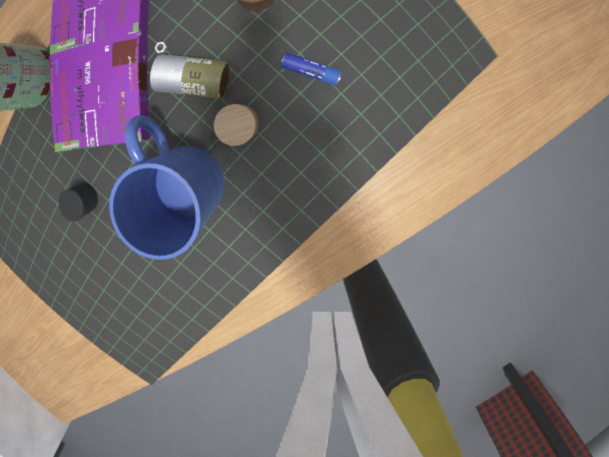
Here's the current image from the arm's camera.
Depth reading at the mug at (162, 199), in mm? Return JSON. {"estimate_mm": 294}
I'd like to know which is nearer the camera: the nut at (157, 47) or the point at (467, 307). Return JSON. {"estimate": "nut at (157, 47)"}
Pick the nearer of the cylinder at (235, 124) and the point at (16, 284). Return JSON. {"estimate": "cylinder at (235, 124)"}
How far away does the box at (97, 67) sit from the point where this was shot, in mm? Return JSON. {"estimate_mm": 228}
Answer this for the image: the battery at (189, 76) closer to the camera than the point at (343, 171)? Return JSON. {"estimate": true}
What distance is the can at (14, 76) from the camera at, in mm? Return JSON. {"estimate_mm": 181}
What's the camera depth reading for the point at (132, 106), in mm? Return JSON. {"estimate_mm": 245}
